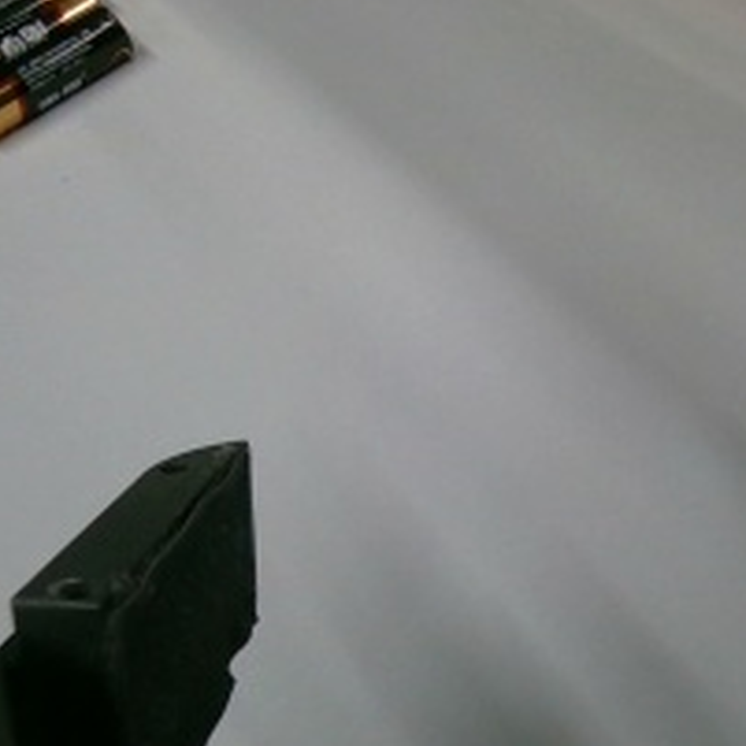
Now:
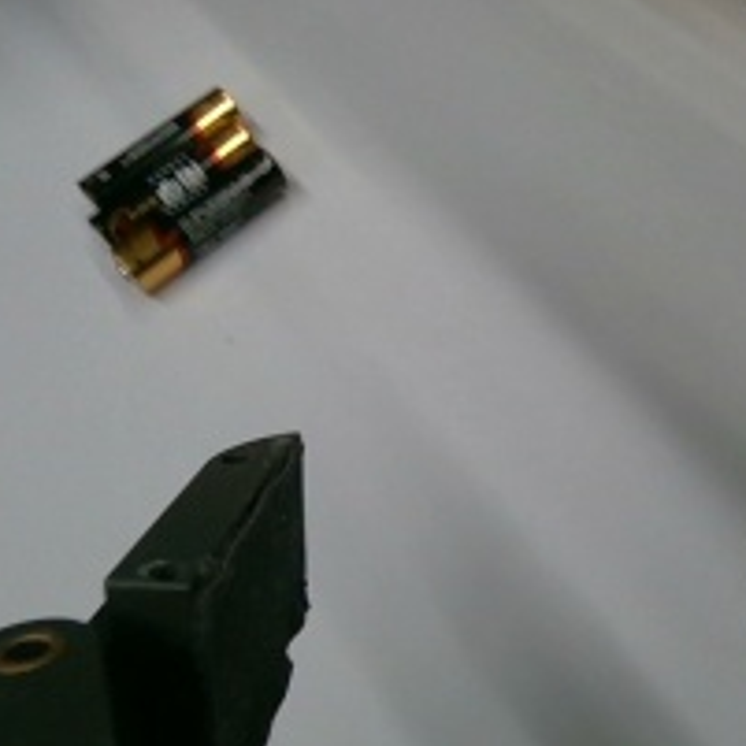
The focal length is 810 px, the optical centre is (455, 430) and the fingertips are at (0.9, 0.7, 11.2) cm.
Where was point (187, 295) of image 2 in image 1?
[28, 144]
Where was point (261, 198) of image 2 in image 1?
[105, 56]
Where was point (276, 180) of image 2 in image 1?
[121, 40]
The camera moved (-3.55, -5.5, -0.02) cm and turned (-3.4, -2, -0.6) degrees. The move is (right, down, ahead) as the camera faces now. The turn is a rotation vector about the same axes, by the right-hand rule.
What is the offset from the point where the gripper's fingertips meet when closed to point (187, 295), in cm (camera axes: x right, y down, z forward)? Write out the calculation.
Same point in image 1: (28, 144)
Lens distortion: small
With the camera's turn undone = (28, 144) rotated by (3.4, 2, 0.6) degrees = (57, 90)
Disparity in y = 90 − 295 = -205 px
Pixels from centre = 90 − 430 = -340 px
Depth = (focal length × move down − pixels from centre × move ahead) / disparity = (810 × (-5.5) − (-340) × (-0.02)) / (-205) = (-4455 − 6.8) / (-205) = -4461.8 / (-205) = 21.8 cm
Right of the camera = (x − centre x) × depth / focal length = (187 − 455) × 21.8 / 810 = -7.2 cm
Down from the camera = (y − centre y) × depth / focal length = (295 − 430) × 21.8 / 810 = -3.6 cm
From the fingertips = (right, down, depth) − fingertips = (-7.2, -3.6, 21.8) − (0.9, 0.7, 11.2) = (-8.1, -4.3, 10.6) cm
If I closed now, would that point be between the fingertips? no
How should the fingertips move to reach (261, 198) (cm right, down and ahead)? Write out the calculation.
Same point in image 1: (105, 56)
Lens distortion: small
With the camera's turn undone = (105, 56) rotated by (3.4, 2, 0.6) degrees = (132, -2)
Disparity in y = -2 − 198 = -200 px
Pixels from centre = -2 − 430 = -432 px
Depth = (focal length × move down − pixels from centre × move ahead) / disparity = (810 × (-5.5) − (-432) × (-0.02)) / (-200) = (-4455 − 8.64) / (-200) = -4463.64 / (-200) = 22.3 cm
Right of the camera = (x − centre x) × depth / focal length = (261 − 455) × 22.3 / 810 = -5.3 cm
Down from the camera = (y − centre y) × depth / focal length = (198 − 430) × 22.3 / 810 = -6.4 cm
From the fingertips = (right, down, depth) − fingertips = (-5.3, -6.4, 22.3) − (0.9, 0.7, 11.2) = (-6.2, -7.1, 11.1) cm
If I closed now, would that point be between the fingertips? no
